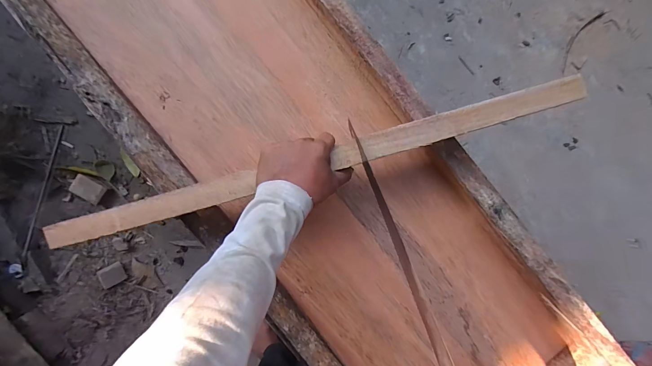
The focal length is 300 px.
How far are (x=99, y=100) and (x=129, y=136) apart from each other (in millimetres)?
64

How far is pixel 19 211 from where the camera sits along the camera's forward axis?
864mm

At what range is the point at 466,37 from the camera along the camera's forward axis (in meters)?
1.030

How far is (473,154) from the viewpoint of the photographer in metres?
1.075

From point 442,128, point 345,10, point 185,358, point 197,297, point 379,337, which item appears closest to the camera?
point 185,358

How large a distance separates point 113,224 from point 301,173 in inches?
10.18

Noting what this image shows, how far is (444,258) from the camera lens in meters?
0.542

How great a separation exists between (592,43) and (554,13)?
17.3cm

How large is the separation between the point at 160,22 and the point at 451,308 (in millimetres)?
707

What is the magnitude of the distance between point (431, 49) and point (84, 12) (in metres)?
0.930

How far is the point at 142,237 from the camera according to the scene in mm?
949

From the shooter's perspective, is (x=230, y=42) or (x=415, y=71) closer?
(x=230, y=42)

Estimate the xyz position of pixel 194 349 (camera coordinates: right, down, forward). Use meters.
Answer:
(-0.098, 0.123, 0.225)

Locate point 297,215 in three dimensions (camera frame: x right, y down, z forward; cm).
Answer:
(-3.4, 3.9, 35.6)

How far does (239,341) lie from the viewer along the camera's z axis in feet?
0.830

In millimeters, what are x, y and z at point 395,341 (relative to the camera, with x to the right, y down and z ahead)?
(122, 276, 530)

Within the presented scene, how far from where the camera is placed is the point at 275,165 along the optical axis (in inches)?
15.18

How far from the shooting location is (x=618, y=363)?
49.1 cm

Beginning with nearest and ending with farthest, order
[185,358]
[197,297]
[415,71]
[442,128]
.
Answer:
1. [185,358]
2. [197,297]
3. [442,128]
4. [415,71]

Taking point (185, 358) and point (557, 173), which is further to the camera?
point (557, 173)

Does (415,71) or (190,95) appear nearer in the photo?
(190,95)

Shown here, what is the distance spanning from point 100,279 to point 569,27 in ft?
5.665

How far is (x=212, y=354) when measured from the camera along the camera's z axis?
231mm
